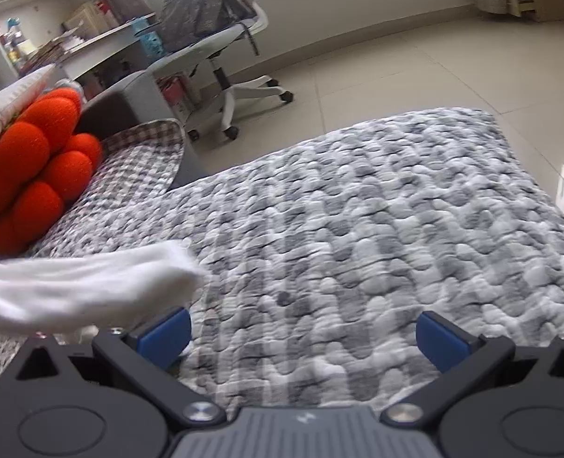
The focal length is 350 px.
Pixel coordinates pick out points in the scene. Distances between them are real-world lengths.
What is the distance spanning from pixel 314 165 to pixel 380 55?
5.360 ft

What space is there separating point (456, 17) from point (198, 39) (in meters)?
1.60

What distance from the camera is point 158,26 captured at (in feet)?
4.93

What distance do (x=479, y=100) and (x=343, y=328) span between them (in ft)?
3.88

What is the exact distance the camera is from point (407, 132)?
320 mm

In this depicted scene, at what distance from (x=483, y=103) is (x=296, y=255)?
111.6 centimetres

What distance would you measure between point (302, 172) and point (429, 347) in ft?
0.78

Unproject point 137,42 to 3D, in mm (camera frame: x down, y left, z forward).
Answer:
(-1030, 820, 1613)

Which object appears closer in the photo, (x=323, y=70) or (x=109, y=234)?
(x=109, y=234)

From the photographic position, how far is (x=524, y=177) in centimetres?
25.0

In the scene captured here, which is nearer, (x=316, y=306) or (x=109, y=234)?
(x=316, y=306)

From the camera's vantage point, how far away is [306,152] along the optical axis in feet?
1.16

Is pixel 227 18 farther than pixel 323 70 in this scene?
No

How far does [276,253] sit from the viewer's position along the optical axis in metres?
0.26

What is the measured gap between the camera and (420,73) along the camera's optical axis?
1322 mm

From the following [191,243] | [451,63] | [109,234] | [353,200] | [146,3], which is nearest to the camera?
[353,200]

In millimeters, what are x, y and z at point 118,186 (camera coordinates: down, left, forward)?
(-86, 330, 642)

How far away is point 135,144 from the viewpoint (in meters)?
0.77

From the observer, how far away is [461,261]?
195 mm

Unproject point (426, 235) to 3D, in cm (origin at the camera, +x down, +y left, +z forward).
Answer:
(0.4, -9.7, 22.1)

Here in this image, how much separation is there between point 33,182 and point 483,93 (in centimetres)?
140.6

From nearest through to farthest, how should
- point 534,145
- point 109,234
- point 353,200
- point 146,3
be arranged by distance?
point 353,200, point 109,234, point 534,145, point 146,3

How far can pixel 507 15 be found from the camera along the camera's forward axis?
61.34 inches
